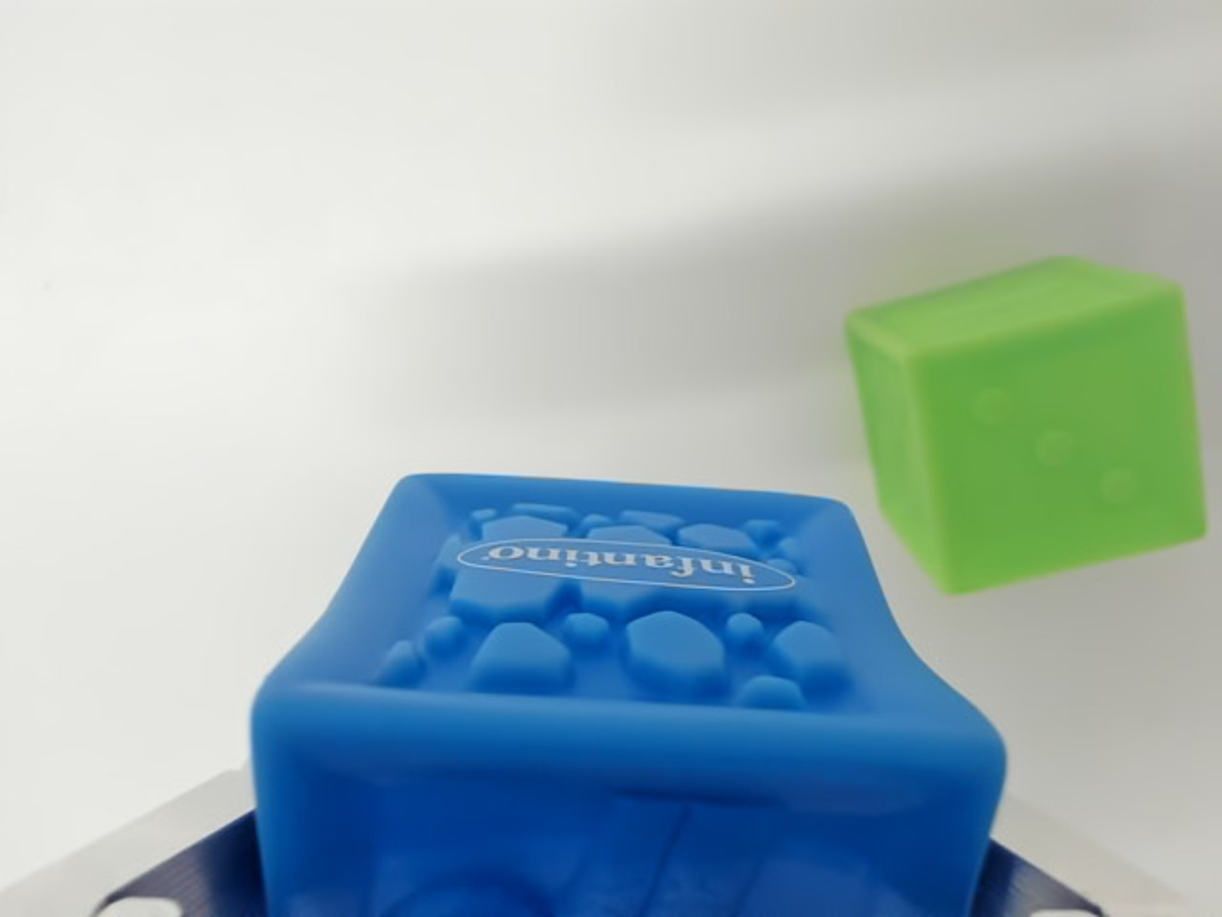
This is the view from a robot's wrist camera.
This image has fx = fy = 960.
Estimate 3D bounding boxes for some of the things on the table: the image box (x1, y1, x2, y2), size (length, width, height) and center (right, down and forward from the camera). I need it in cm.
green rubber block: [848, 258, 1205, 592]; [5.4, 5.4, 5.3]; [8.6, -1.0, 21.2] cm

